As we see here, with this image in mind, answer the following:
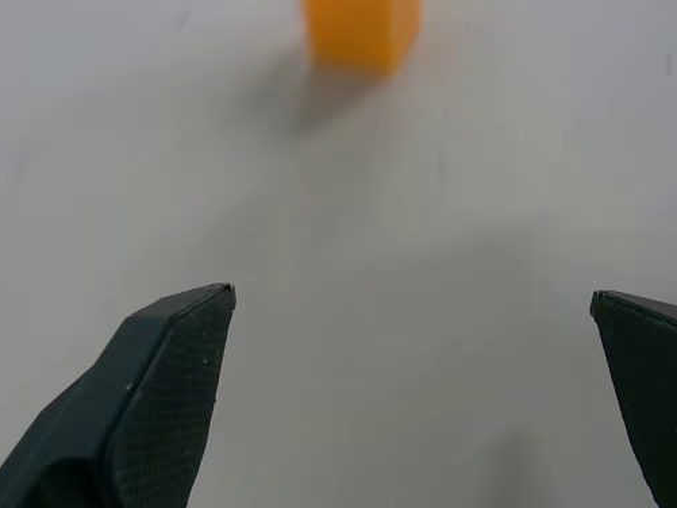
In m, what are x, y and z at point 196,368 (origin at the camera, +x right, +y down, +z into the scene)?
(-0.021, 0.017, 0.082)

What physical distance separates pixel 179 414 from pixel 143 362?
1.1 cm

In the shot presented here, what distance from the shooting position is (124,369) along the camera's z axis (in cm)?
6.6

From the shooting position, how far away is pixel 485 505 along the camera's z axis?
92 mm

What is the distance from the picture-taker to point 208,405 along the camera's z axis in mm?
88

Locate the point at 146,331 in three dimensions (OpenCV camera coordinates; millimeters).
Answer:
(-26, 10, 73)

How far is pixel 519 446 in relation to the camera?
0.095 metres

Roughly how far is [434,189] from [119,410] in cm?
11.1

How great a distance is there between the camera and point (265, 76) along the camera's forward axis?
0.196 metres

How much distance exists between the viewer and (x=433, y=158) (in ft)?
0.528

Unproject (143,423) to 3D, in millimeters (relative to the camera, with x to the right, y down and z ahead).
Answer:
(-23, 21, 65)

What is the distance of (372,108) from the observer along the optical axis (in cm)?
17.7

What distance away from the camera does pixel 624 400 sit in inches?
3.24

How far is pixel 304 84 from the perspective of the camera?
18.9 centimetres
